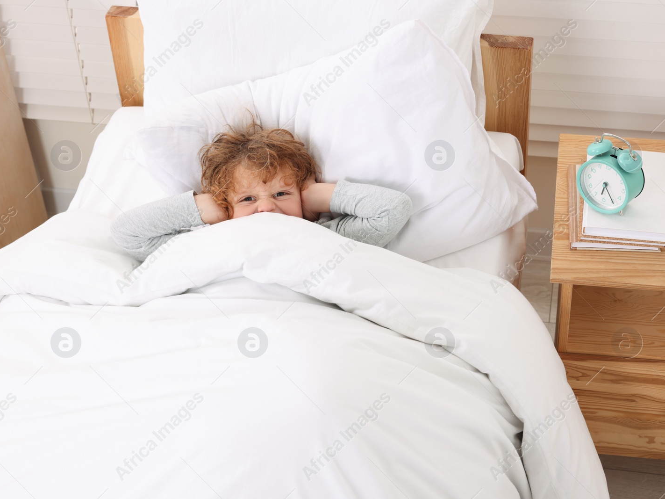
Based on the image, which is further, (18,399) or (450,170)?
(450,170)

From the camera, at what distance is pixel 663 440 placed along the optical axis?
1.17m

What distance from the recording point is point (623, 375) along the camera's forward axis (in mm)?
1130

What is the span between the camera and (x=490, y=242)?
4.02 feet

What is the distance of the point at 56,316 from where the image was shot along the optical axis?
0.98 metres

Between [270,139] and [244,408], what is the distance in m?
0.55

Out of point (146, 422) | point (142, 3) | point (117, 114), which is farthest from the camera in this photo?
point (117, 114)

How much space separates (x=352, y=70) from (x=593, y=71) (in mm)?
667

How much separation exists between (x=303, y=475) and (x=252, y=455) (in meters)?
0.07

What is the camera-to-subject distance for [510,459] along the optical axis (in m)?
0.89

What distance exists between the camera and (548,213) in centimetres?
175

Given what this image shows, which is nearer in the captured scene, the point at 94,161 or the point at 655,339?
the point at 655,339

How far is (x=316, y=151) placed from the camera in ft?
3.97

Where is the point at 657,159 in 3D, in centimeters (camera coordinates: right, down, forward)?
(63, -17, 119)

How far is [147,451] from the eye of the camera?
2.57 feet

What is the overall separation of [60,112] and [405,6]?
116 cm

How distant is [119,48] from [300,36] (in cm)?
54

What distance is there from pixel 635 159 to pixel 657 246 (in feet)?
0.52

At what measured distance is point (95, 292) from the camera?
3.35 ft

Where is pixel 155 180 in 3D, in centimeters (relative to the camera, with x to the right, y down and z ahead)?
(-36, -14, 127)

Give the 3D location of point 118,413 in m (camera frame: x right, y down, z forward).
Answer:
(-0.28, 0.21, 0.81)

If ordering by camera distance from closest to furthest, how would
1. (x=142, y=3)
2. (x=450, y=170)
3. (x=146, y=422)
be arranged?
(x=146, y=422) → (x=450, y=170) → (x=142, y=3)

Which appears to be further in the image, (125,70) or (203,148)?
(125,70)
